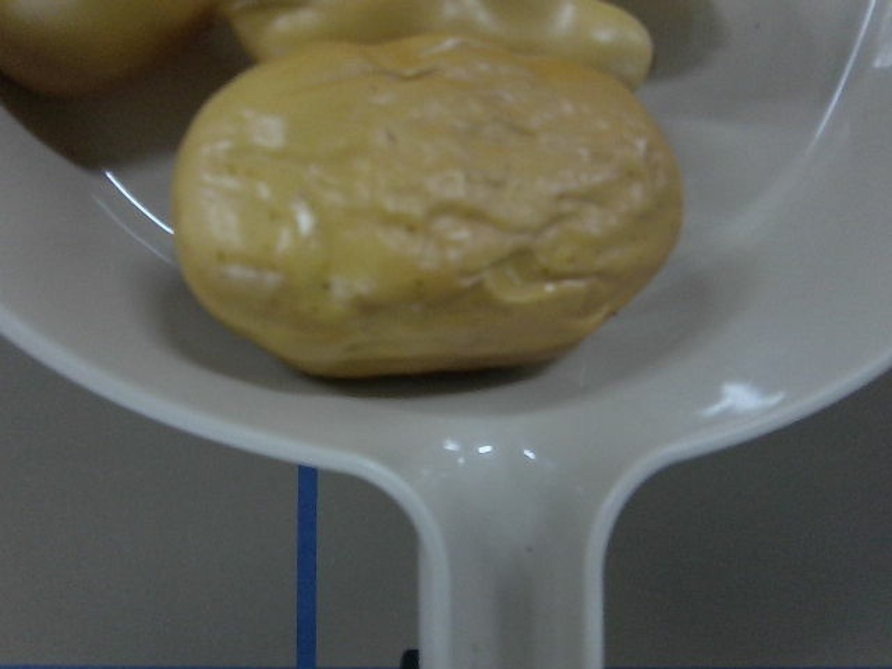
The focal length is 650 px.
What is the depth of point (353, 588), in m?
0.347
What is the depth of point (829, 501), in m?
0.351
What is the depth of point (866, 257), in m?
0.132
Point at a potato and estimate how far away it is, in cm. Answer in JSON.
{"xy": [428, 202], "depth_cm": 9.8}
